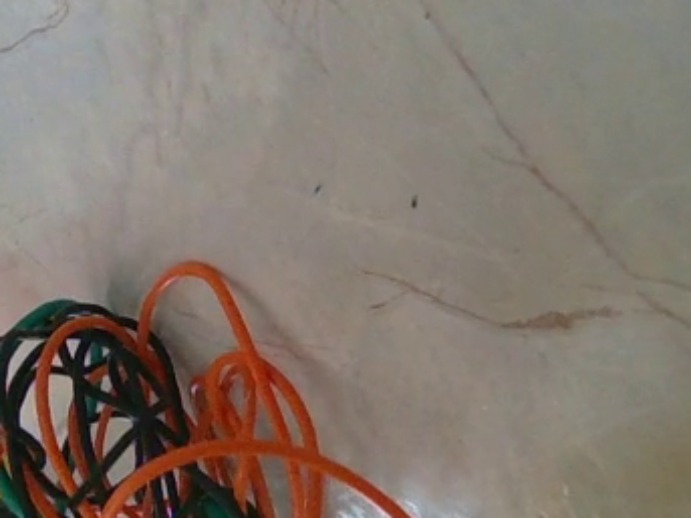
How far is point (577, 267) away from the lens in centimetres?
6.7

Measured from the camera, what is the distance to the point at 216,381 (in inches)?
4.91

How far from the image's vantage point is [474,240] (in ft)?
0.242

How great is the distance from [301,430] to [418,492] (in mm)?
20

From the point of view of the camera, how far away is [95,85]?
4.25 inches

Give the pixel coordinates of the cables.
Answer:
[160, 472]

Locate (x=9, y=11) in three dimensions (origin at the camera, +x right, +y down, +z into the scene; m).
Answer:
(-0.049, -0.036, 0.115)

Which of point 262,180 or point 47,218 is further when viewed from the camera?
point 47,218

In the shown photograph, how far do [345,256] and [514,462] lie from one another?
2.9cm

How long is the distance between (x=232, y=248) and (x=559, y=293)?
49mm

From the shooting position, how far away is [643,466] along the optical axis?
7.4 cm

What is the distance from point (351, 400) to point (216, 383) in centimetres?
2.9

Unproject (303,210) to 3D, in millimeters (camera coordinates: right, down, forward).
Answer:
(-5, -5, 90)

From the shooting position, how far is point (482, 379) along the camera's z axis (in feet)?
0.275

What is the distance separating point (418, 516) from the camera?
0.362ft

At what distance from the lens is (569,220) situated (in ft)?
0.214

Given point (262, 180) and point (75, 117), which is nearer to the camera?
point (262, 180)

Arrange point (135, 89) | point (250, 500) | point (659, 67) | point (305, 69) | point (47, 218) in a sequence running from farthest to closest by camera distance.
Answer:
point (47, 218), point (250, 500), point (135, 89), point (305, 69), point (659, 67)
